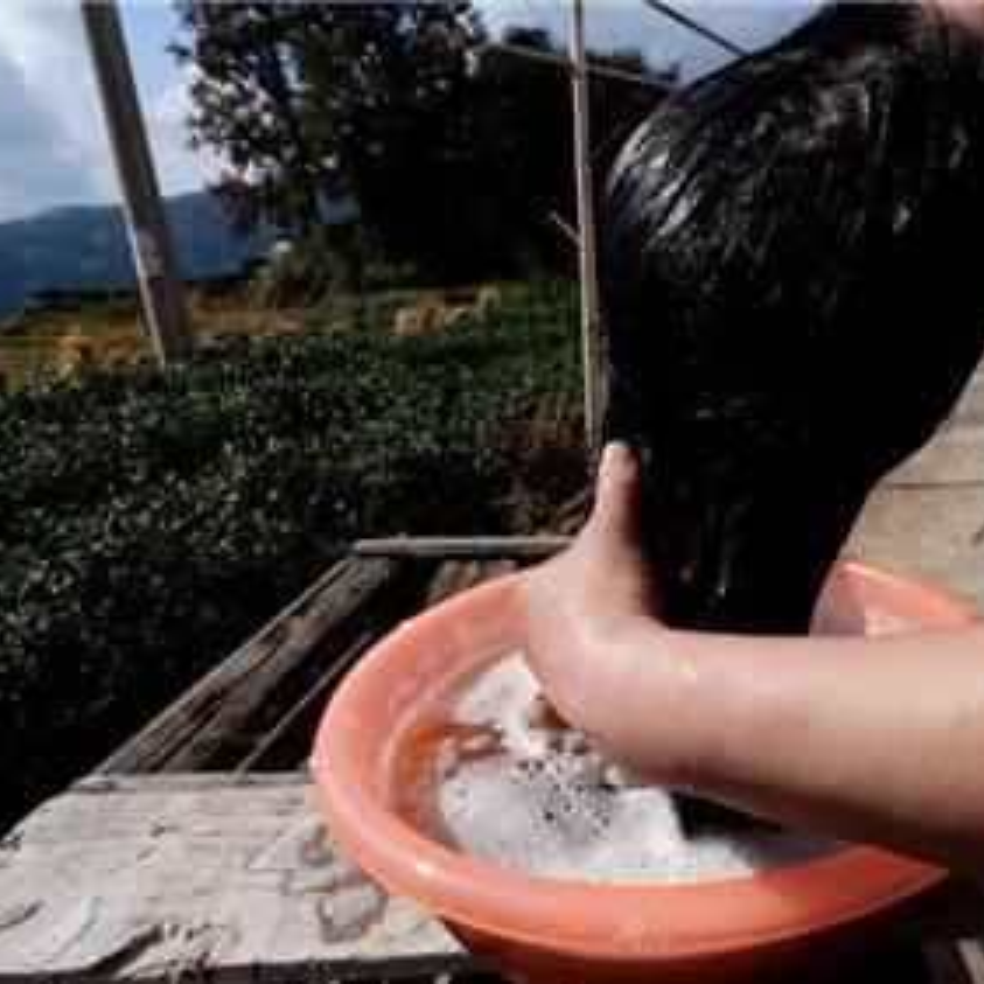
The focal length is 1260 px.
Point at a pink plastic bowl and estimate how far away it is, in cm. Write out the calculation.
Location: (572, 908)
Edges: (313, 775), (936, 880)
Span in pixels = √((936 - 313)² + (880 - 775)²) = 632 px
Real span ≈ 33.0 cm
Depth = focal length × real span / span in pixels = 1260 × 33.0 / 632 = 65.8 cm
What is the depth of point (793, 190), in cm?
60.0
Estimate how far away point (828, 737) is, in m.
0.474
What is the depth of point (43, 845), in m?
0.912
